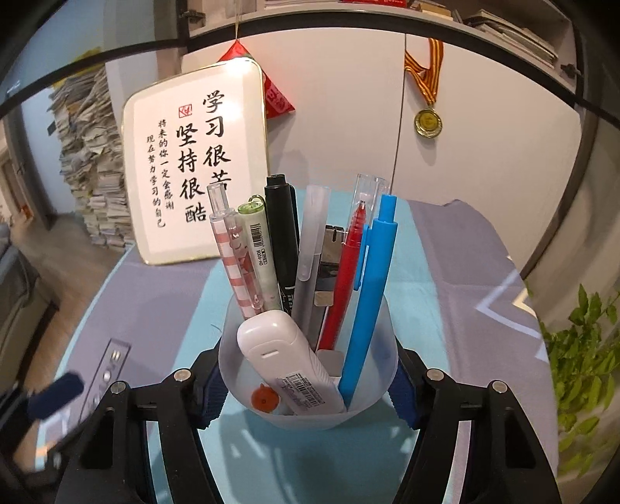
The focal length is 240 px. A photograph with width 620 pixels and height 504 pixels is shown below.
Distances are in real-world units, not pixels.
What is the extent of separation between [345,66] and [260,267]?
0.478 m

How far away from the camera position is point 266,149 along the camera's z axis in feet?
0.778

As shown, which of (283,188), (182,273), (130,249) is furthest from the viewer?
(130,249)

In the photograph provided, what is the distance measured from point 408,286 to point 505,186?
48.2 cm

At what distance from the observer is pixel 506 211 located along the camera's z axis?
1.526ft

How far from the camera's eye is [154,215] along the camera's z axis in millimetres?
246

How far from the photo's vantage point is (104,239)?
3.425 ft

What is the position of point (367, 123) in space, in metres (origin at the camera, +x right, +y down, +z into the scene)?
(0.126, -0.299, 0.430)

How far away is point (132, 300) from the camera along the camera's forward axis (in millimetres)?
231

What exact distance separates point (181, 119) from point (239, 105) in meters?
0.071

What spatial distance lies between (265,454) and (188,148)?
306 mm

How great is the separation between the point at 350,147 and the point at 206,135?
1.149 feet

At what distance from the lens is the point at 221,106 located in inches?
8.35

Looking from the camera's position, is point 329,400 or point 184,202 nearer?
point 329,400

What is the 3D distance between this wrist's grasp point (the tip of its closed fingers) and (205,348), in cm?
12.3

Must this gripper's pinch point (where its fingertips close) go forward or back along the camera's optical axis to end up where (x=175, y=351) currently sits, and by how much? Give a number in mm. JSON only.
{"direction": "forward", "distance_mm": 62}

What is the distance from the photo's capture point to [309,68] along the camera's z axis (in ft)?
1.190

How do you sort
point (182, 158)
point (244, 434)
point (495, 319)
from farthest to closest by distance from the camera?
point (182, 158)
point (495, 319)
point (244, 434)

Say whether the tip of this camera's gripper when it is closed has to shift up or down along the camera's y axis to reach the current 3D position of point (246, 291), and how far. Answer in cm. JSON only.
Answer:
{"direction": "up", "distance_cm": 2.6}

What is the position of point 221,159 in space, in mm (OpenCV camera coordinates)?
(-97, -118, 235)

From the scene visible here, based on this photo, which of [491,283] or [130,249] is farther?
[130,249]

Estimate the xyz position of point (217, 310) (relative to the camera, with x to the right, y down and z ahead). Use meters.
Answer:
(-0.091, 0.046, 0.224)

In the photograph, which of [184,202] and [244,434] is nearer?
[244,434]

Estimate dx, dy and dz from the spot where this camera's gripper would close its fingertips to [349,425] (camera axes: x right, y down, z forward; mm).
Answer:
(30, 84, 19)

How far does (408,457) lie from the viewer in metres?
0.124

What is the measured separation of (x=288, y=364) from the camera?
8.8 centimetres

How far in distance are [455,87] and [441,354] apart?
49.3 cm
